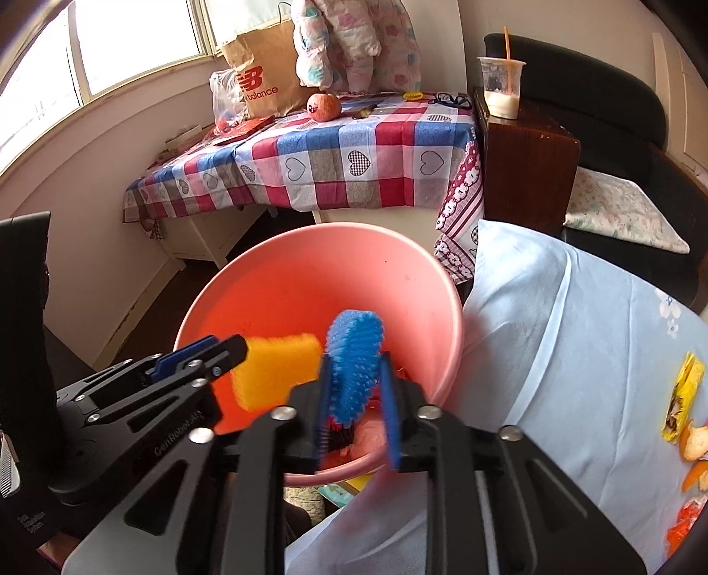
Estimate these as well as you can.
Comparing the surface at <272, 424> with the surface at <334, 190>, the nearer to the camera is the surface at <272, 424>.
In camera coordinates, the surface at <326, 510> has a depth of 44.9 cm.
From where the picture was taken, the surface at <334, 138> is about 49.1 cm away.
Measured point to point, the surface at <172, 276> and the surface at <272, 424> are 142.3 cm apart.
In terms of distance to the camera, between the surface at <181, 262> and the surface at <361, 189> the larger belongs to the surface at <181, 262>.
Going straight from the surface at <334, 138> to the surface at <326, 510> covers 78.7 cm.
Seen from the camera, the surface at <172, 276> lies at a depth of 116.4 cm.
